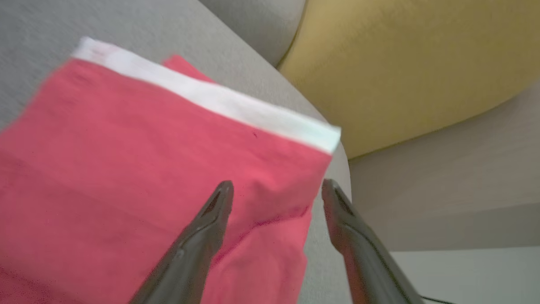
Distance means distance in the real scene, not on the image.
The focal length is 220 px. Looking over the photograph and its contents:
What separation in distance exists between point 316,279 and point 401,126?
37.7 centimetres

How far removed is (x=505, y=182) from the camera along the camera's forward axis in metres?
0.342

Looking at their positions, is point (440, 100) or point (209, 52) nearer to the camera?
point (209, 52)

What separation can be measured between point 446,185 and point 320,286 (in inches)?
13.82

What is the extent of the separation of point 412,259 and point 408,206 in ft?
0.841

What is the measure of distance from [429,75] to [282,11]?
29.6cm

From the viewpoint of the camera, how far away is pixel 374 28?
0.340 metres

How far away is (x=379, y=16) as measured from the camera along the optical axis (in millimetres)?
331

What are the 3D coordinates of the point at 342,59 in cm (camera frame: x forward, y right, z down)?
(38.6, 12.4, -15.8)

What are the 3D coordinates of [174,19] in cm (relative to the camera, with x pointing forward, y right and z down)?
(22.1, -9.3, -12.8)

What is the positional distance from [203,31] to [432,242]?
25.46 inches

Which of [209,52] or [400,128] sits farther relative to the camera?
[400,128]

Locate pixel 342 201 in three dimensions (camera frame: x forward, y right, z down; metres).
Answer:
(0.089, 0.030, 0.021)

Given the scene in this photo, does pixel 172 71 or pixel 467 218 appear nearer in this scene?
pixel 172 71

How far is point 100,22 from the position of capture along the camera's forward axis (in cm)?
16.6

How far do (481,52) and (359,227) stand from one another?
0.411m

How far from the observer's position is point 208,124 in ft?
0.621

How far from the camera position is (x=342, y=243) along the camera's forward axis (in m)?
0.077

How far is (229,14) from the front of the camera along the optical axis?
0.404 meters

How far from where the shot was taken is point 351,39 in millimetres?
365

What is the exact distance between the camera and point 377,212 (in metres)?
0.495

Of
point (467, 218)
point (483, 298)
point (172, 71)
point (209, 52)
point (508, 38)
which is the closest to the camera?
point (172, 71)

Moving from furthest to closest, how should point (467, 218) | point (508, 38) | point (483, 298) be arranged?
1. point (483, 298)
2. point (467, 218)
3. point (508, 38)
